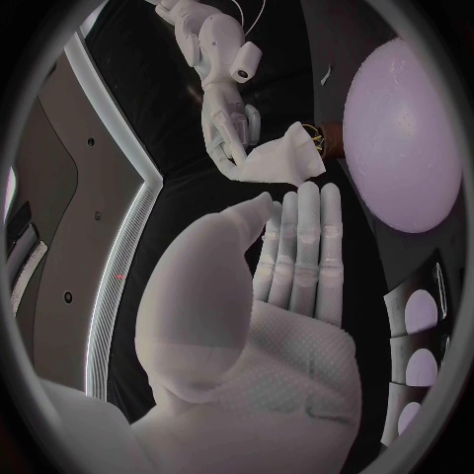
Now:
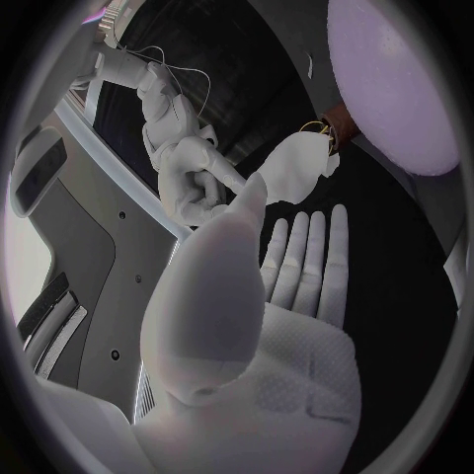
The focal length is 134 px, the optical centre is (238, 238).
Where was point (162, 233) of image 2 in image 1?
[129, 171]
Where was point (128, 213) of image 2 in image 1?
[97, 141]
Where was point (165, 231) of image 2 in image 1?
[133, 170]
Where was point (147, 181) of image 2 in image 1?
[124, 109]
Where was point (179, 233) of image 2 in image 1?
[146, 175]
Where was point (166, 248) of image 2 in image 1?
[131, 189]
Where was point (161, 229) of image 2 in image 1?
[129, 166]
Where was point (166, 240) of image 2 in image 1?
[132, 180]
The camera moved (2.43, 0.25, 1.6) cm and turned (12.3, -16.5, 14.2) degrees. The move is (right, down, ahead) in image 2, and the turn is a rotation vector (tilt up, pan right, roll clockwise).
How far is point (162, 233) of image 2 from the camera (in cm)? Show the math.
Same point in image 1: (129, 171)
Lens distortion: too large to triangulate
Depth ≈ 144.1 cm
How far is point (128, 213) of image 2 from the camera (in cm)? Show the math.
Same point in image 1: (97, 141)
Lens distortion: too large to triangulate
Depth ≈ 114.2 cm
